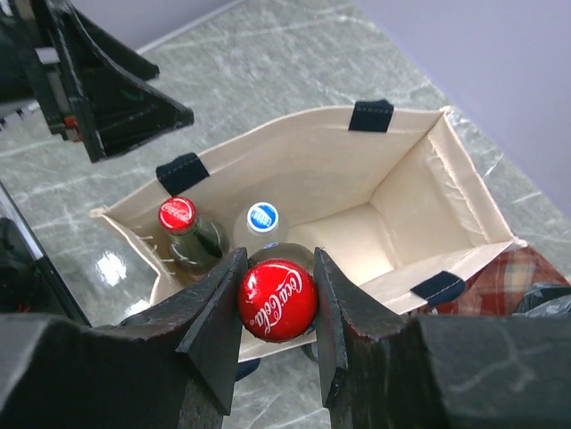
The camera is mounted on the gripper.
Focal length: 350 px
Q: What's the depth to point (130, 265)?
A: Point (130, 265) sits 20.1 inches from the camera.
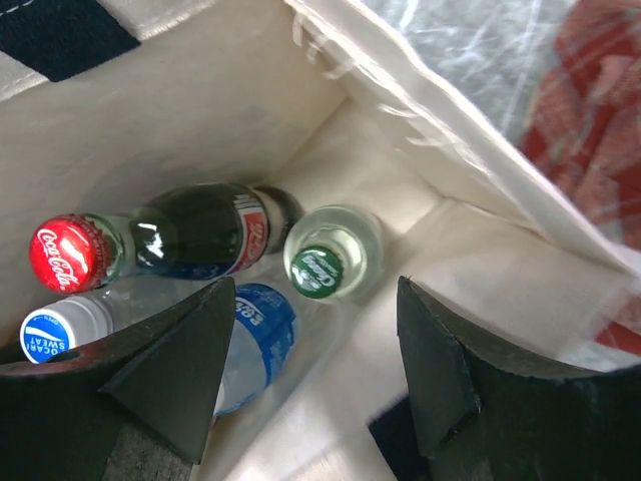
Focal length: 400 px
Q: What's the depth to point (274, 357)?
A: Point (274, 357) sits 8.9 inches from the camera.
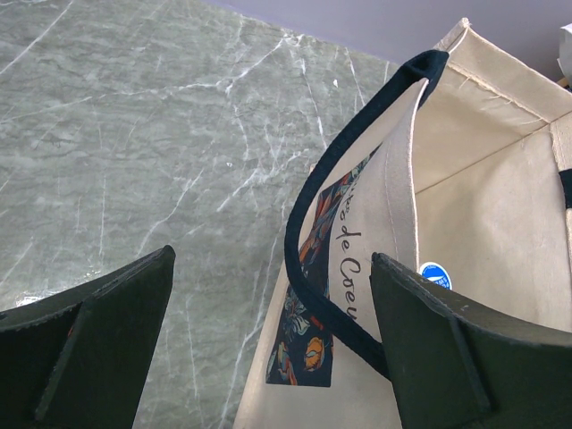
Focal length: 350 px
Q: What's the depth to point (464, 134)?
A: Point (464, 134) sits 14.0 inches from the camera.
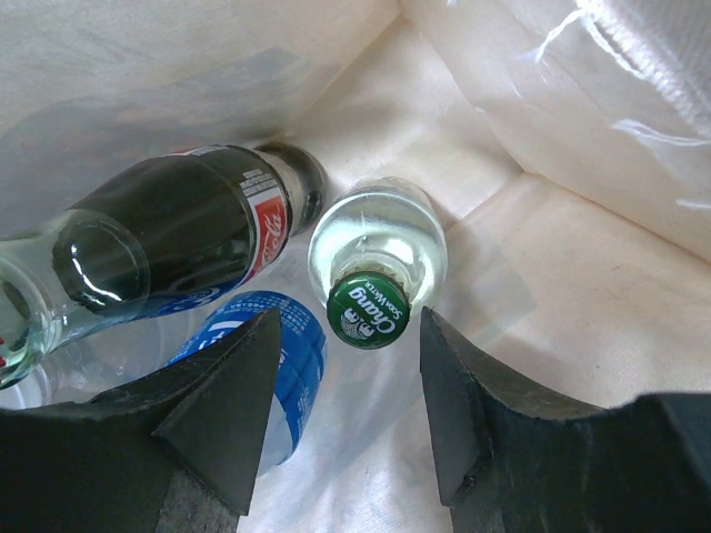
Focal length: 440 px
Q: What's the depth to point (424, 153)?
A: Point (424, 153) sits 11.2 inches from the camera.
